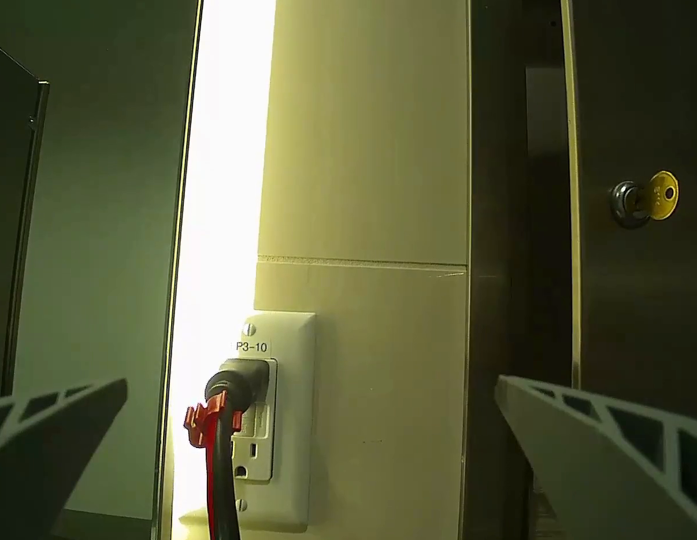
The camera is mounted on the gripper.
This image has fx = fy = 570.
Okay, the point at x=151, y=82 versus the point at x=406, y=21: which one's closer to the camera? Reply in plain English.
I'd say the point at x=151, y=82.
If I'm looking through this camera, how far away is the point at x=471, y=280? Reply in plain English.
I'd say 32.2 centimetres.
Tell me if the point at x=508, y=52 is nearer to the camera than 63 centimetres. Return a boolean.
true
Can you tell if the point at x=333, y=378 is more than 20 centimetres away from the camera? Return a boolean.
true
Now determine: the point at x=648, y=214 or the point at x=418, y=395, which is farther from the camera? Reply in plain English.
I'd go with the point at x=418, y=395.
